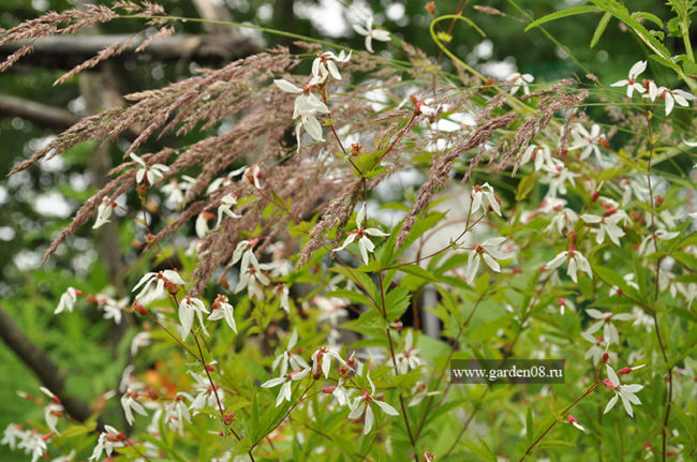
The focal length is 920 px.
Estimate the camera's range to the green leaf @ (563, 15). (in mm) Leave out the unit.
566
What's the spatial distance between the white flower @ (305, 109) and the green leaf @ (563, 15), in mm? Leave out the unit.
190
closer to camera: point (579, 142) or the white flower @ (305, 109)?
white flower @ (305, 109)
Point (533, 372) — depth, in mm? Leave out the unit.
721
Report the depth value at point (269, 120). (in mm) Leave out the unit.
623
